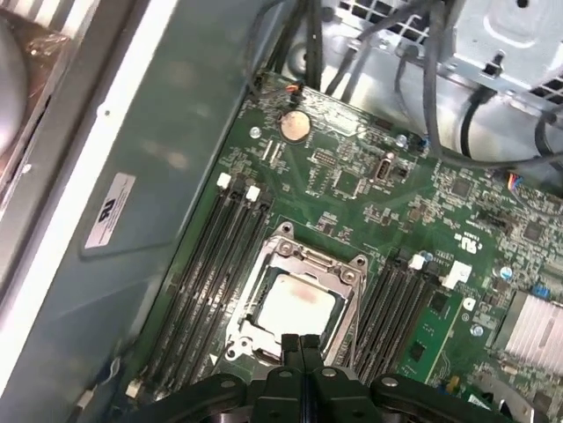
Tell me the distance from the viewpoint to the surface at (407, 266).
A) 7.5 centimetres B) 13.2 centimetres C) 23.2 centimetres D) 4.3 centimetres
C)

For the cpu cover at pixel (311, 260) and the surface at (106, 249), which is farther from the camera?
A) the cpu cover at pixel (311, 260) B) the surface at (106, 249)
A)

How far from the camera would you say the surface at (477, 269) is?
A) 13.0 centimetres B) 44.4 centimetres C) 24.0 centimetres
C)

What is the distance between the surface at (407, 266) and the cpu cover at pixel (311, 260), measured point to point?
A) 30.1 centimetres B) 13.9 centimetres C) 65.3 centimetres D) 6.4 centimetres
D)

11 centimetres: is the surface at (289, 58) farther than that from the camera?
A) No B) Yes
B)

